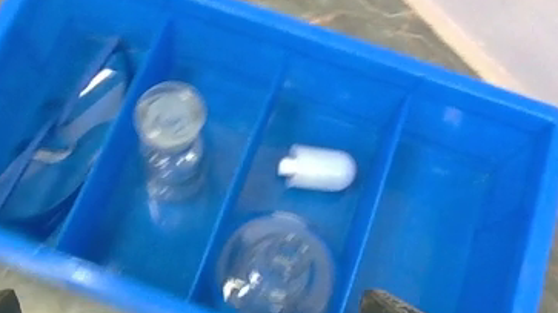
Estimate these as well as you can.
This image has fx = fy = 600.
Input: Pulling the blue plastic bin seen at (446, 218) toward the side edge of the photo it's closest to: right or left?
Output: right
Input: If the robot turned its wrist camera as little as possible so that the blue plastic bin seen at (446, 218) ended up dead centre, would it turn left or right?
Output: right
